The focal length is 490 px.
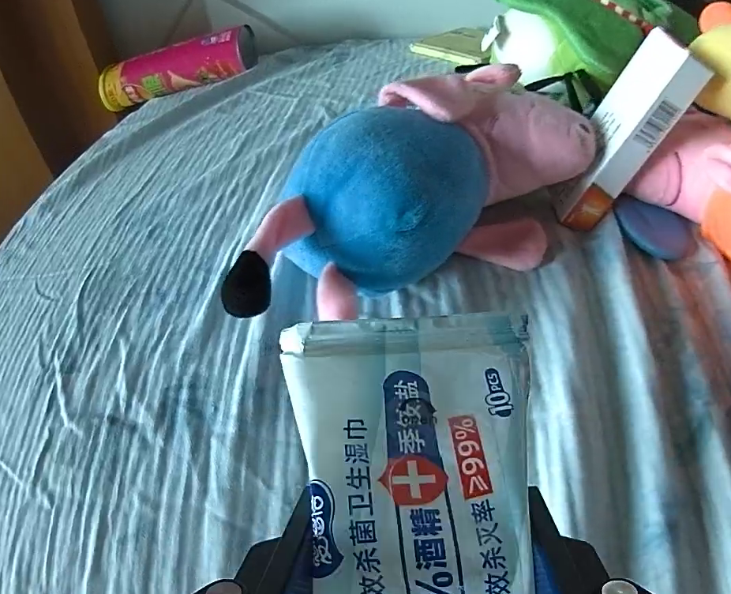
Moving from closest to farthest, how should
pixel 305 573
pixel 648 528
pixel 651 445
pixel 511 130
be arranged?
pixel 305 573 → pixel 648 528 → pixel 651 445 → pixel 511 130

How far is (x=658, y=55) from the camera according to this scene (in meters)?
0.207

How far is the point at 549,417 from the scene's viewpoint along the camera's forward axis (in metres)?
0.203

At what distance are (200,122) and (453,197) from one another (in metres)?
0.354

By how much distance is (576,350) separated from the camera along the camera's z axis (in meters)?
0.223

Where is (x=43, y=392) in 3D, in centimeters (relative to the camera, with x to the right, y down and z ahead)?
(-21.4, 5.2, 26.4)

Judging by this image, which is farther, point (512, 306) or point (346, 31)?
point (346, 31)

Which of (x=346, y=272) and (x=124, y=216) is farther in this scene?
(x=124, y=216)

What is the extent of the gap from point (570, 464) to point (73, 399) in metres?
0.278

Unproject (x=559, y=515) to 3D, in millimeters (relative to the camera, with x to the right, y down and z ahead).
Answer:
(78, 87, 171)

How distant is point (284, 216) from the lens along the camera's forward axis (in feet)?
0.726

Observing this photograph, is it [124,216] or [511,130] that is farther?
[124,216]

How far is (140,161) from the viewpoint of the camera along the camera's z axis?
44.2 centimetres

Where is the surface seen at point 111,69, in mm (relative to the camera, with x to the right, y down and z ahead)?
(-337, -309, 529)

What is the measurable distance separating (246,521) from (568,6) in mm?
382

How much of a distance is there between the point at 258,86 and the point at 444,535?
51.9 cm

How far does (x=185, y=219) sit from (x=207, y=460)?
0.203 m

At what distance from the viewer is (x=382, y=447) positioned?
0.097 meters

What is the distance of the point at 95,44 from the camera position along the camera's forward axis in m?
0.516

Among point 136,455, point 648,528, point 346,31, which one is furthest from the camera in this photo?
point 346,31

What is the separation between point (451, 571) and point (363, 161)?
0.585ft

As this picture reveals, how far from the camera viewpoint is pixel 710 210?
0.764 feet

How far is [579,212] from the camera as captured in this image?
10.79 inches
